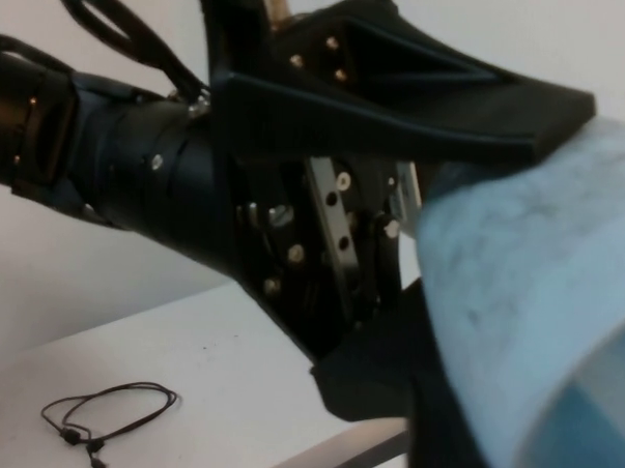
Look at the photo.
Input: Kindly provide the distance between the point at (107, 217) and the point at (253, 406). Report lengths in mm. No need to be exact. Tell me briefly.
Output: 539 mm or so.
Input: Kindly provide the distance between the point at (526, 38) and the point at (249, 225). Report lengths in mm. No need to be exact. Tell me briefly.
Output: 758 mm or so.
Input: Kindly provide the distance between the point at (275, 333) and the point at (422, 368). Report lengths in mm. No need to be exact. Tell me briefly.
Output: 777 mm or so.
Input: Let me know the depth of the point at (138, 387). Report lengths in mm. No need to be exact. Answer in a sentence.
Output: The point at (138, 387) sits about 834 mm away.
